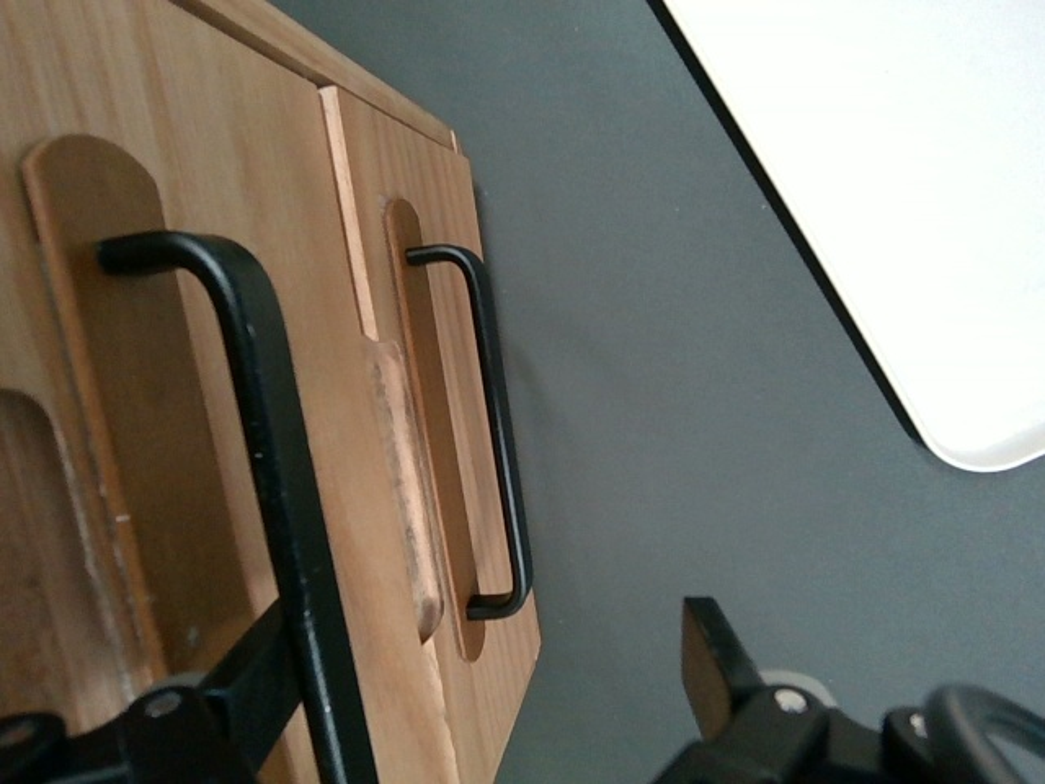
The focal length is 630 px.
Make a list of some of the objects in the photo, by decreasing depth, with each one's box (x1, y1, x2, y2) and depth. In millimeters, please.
white board: [666, 0, 1045, 472], 331 mm
wooden cabinet: [0, 0, 539, 782], 124 mm

